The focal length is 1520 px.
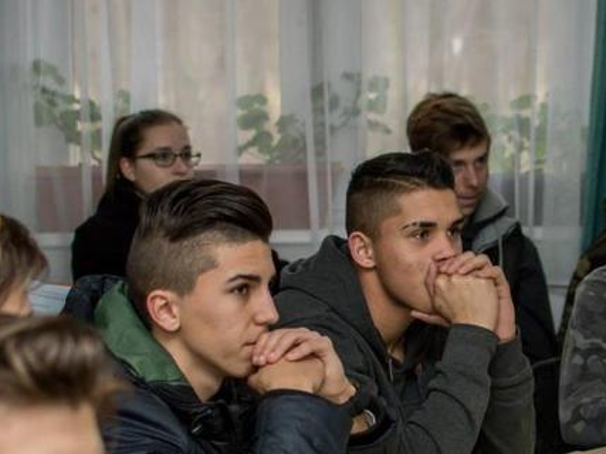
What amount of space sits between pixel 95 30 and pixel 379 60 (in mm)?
968

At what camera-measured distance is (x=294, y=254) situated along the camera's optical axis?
5.39 m

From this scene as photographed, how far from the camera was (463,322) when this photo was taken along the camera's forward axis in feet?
9.52

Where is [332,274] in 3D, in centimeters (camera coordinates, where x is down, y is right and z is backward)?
(9, 6, -293)

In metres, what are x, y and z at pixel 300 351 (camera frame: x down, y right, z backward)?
(0.18, 0.00, -2.27)

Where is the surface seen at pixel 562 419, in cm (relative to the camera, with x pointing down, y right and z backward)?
(43, 58, -334)

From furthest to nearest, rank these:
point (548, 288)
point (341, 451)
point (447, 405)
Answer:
point (548, 288) > point (447, 405) > point (341, 451)

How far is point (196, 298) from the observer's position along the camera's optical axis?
7.98ft

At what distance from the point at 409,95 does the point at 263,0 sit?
0.60m

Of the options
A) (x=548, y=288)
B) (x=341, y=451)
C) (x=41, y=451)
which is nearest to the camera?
(x=41, y=451)

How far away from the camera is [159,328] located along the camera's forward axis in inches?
97.1

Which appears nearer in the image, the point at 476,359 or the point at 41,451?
the point at 41,451

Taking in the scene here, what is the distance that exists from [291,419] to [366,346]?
606 mm

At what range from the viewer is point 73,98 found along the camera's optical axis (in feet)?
17.4

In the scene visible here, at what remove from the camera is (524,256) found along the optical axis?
15.9 ft

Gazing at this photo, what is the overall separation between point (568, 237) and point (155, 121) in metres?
1.52

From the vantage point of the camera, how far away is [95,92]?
529 centimetres

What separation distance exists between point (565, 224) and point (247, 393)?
119 inches

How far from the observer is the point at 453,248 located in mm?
3107

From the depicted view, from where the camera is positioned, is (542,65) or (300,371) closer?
(300,371)

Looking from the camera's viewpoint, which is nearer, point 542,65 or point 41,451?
point 41,451

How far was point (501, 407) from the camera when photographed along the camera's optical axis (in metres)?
2.91

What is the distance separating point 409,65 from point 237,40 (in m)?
0.59
